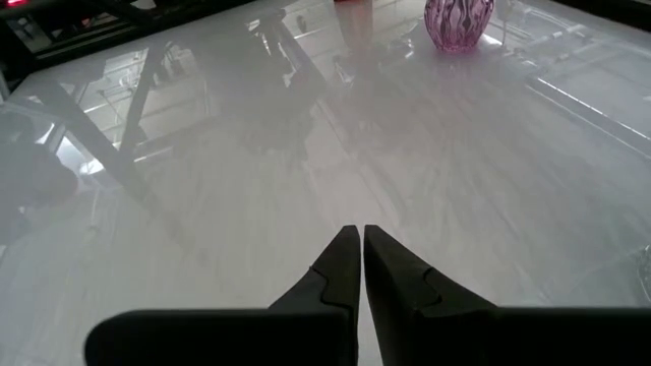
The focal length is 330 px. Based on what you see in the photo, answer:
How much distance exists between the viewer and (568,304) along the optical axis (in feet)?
0.482

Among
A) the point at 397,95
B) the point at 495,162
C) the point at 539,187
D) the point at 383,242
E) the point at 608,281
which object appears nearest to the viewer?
the point at 383,242

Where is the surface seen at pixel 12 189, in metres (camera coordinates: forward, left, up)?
(0.309, 0.302, -0.005)

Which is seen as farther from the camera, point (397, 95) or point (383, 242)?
point (397, 95)

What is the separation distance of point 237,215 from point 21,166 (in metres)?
0.281

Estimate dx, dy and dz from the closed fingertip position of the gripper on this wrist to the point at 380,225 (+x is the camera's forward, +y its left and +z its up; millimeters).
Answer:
(89, -20, -6)

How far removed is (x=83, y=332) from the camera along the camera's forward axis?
18.8 cm

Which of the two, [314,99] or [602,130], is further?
[314,99]

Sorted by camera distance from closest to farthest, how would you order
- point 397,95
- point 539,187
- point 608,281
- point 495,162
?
point 608,281 → point 539,187 → point 495,162 → point 397,95

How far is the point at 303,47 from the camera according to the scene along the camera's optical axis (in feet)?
1.308

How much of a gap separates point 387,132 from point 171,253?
17.7cm

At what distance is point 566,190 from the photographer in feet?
0.615

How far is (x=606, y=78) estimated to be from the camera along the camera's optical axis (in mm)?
246

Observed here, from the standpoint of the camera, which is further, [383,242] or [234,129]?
[234,129]

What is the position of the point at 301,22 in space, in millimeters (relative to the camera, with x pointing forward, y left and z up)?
(456, 40, 226)

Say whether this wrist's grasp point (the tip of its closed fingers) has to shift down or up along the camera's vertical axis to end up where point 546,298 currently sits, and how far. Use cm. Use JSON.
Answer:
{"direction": "down", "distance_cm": 3.4}

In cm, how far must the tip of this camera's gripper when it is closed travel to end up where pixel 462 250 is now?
9.1

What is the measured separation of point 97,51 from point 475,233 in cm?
68.3

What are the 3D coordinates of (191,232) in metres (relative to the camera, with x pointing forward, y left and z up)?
(0.226, 0.095, -0.033)

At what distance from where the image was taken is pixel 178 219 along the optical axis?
0.778 feet

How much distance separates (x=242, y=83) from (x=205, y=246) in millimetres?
213

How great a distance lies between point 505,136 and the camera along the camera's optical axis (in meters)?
0.227

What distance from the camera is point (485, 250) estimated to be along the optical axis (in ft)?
0.567

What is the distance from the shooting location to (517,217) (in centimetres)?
18.2

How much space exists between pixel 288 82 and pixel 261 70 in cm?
5.4

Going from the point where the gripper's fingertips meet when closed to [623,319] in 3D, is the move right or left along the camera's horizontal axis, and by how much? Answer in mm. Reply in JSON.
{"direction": "right", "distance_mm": 20}

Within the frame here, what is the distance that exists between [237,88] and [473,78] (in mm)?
238
